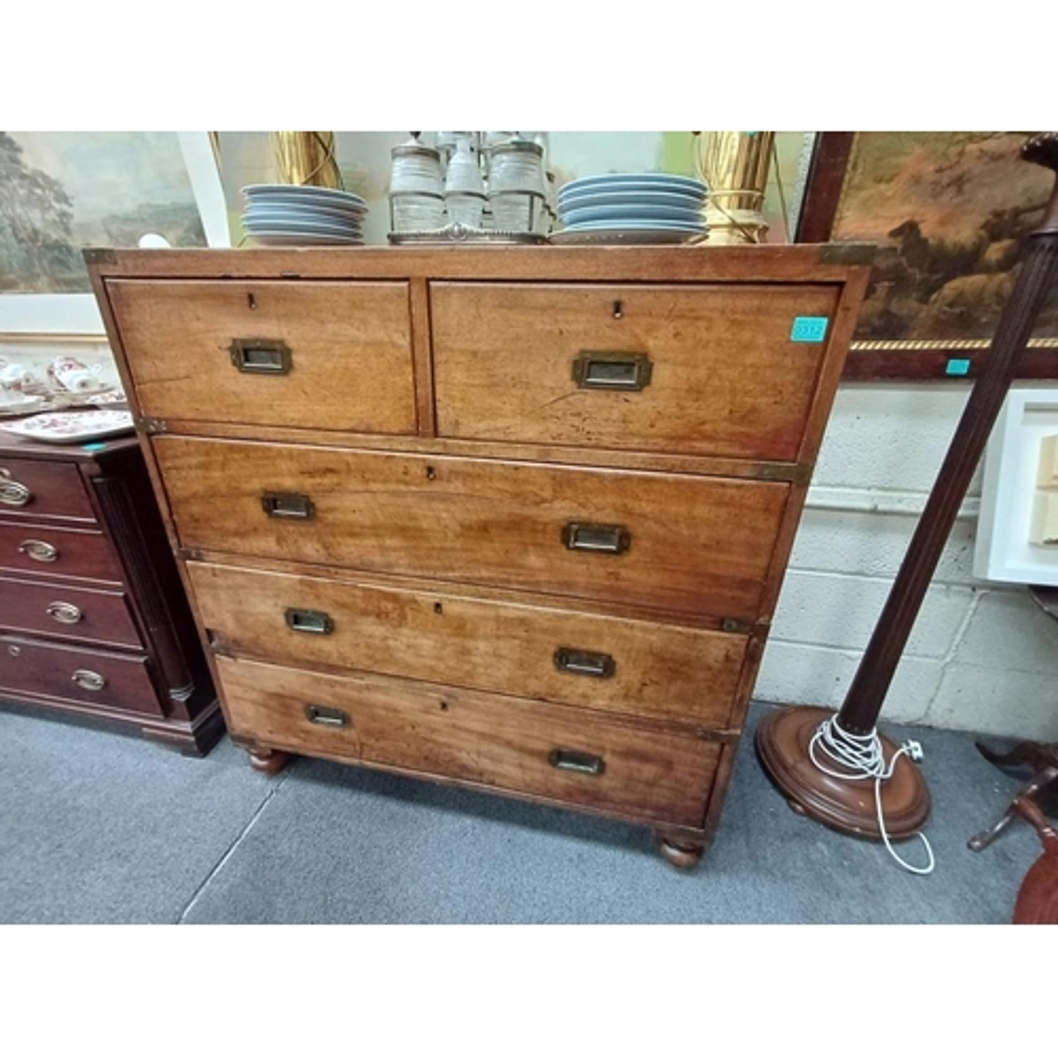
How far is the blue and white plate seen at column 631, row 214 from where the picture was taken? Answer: I'd say 899 millimetres.
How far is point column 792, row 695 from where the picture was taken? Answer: I'd say 1717 millimetres.
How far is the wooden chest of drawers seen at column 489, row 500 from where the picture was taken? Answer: I'd say 1015 millimetres.
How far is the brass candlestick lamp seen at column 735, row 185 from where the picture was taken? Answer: I'd say 1152 millimetres.
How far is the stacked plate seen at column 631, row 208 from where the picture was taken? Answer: I'd say 896 millimetres.
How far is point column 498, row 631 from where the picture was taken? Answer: I'd say 1124 millimetres.
